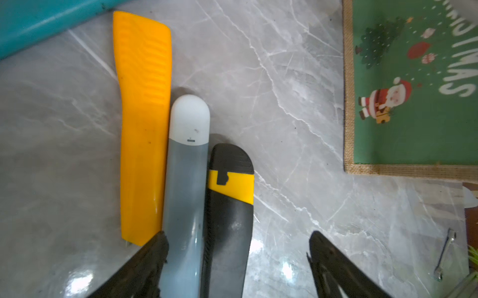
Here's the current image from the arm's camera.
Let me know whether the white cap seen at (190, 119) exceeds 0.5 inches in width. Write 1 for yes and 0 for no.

1

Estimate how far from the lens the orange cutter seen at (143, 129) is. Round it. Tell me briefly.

It's about 4 inches away.

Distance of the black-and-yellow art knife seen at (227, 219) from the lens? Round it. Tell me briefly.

The black-and-yellow art knife seen at (227, 219) sits about 5 inches away.

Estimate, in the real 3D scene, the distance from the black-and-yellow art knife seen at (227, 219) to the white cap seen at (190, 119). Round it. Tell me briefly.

approx 3 inches

